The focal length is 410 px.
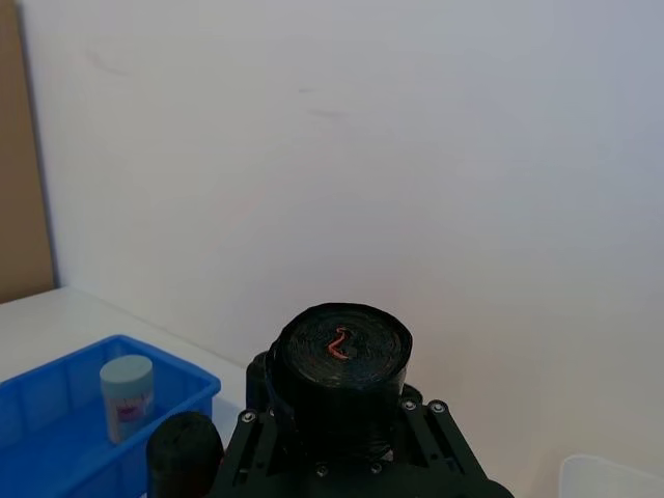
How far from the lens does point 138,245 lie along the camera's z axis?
63.1 centimetres

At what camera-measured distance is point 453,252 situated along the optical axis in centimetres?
37.9

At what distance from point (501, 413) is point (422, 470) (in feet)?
1.054

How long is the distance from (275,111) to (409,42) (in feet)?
0.525

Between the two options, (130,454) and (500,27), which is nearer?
(500,27)

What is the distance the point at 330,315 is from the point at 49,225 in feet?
2.626

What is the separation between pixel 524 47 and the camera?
314 millimetres

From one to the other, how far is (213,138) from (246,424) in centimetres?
43.1

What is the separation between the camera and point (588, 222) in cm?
31.7

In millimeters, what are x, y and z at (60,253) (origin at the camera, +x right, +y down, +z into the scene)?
(-503, 8, 755)

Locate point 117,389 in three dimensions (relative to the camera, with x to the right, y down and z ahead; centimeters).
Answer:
(-20.9, 13.7, 39.7)

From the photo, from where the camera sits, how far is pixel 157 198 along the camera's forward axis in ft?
1.905

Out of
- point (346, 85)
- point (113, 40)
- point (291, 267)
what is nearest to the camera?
point (346, 85)

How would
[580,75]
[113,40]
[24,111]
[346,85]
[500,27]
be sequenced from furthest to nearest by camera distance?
1. [24,111]
2. [113,40]
3. [346,85]
4. [500,27]
5. [580,75]

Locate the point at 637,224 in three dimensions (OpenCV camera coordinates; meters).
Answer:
(0.228, -0.019, 0.300)

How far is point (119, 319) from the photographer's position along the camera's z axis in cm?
66.2

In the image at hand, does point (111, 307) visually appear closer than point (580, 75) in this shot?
No

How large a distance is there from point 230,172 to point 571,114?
14.16 inches

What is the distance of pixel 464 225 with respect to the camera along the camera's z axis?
1.207 feet

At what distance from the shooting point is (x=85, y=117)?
62.3 centimetres

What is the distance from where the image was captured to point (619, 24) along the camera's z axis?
11.07 inches

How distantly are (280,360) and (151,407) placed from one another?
36.8 cm

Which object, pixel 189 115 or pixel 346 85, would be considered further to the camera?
pixel 189 115
